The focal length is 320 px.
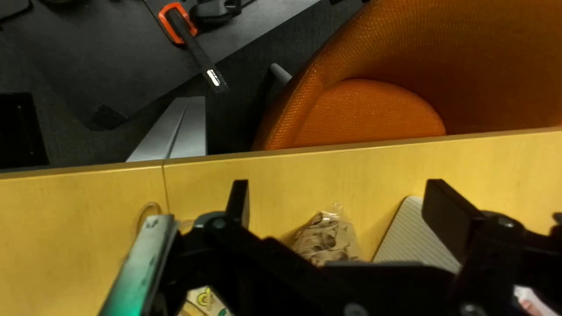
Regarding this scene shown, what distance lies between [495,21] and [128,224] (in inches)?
22.36

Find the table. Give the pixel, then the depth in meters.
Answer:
[307,175], 0.448 meters

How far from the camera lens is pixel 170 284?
0.283ft

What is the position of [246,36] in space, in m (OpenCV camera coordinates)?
(-0.040, -0.146, 0.384)

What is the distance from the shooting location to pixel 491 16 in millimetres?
441

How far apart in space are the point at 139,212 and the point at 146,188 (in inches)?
1.32

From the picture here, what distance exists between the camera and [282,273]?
3.35 inches

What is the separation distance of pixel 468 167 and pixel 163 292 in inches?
20.68

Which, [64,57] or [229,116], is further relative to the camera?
[229,116]

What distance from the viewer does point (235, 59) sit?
1102 millimetres

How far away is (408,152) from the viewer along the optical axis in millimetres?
467

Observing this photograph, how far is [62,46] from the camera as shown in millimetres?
345

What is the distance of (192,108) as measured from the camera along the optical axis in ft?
2.792

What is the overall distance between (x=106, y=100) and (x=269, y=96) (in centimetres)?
82.7

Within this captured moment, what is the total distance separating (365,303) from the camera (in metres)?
0.073

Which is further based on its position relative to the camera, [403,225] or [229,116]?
[229,116]

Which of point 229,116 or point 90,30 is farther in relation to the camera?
point 229,116

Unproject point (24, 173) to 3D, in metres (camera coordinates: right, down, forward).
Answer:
(-0.310, 0.018, 0.390)
